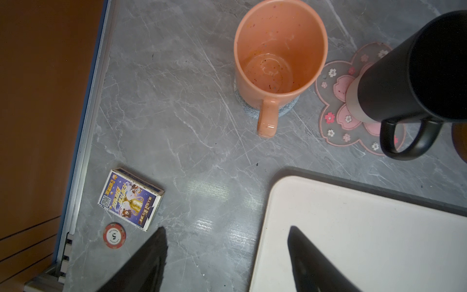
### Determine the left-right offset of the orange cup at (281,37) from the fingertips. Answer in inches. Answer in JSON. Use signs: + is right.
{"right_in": 2.7}

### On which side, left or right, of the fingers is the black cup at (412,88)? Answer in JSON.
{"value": "right"}

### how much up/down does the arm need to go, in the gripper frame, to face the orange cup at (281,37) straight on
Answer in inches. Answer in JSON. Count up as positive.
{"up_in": 4.2}

